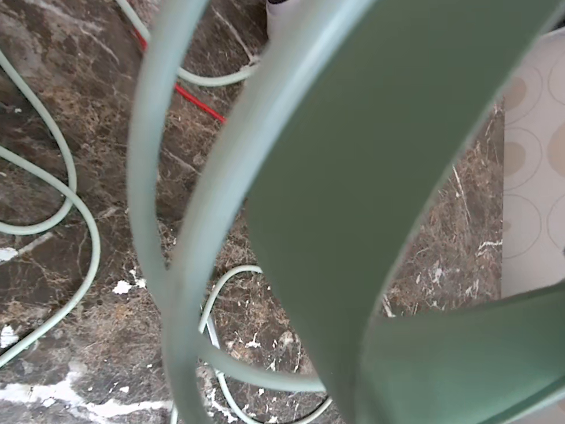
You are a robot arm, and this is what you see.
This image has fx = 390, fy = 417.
The distance between the camera and the spot at (x=125, y=89) comes out to 23.7cm.
The range from the camera to the spot at (x=500, y=120) is 67.7cm.
The spot at (x=156, y=309) appears at a camera distance of 23.7cm.
In this image, the depth of the spot at (x=139, y=323) is roughly 22.8cm.
